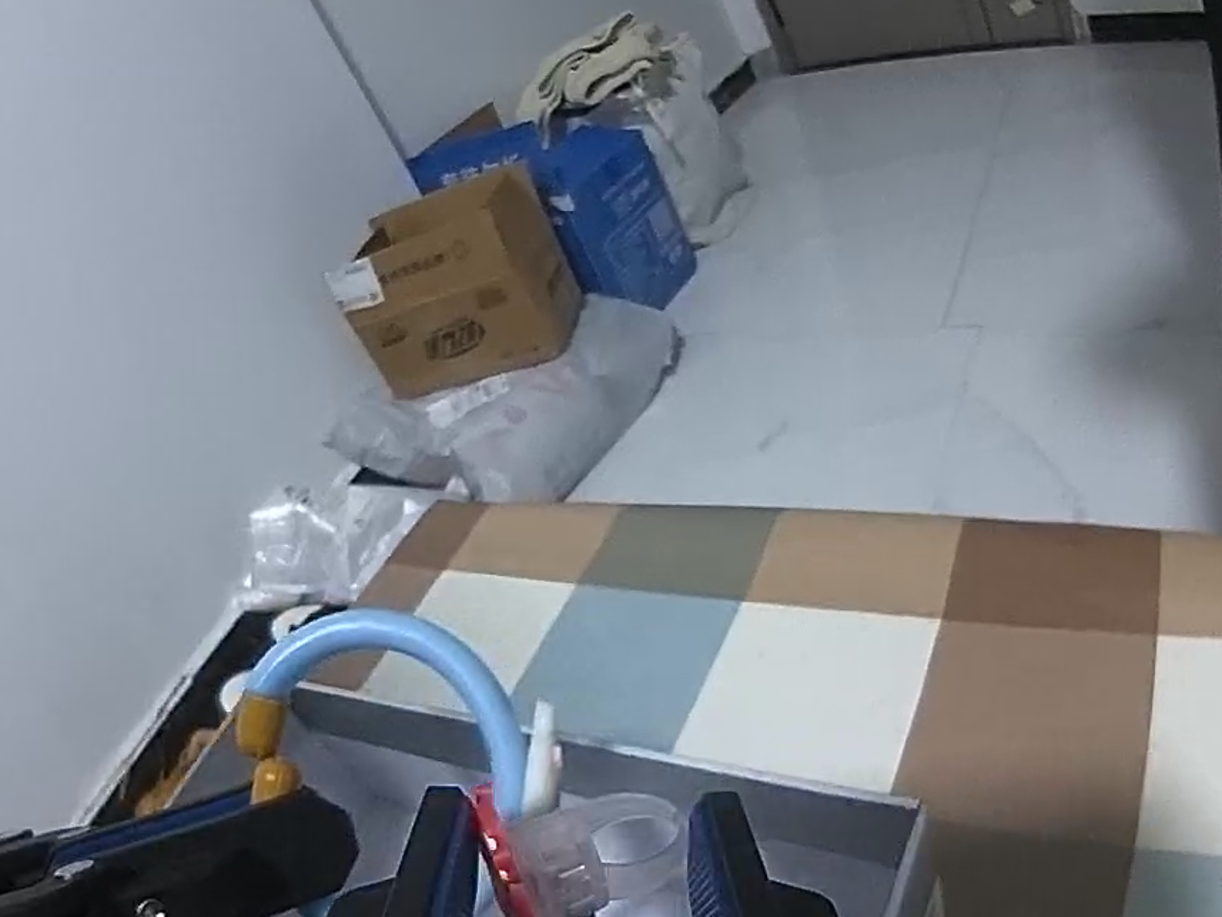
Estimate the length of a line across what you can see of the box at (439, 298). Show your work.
True size ≈ 28.8 cm
Opposite edges: (358, 336), (558, 245)
Size in the image = √((558 − 358)² + (336 − 245)²) = 220 px
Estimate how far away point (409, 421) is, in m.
1.131
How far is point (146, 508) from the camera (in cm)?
97.2
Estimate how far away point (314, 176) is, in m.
1.098
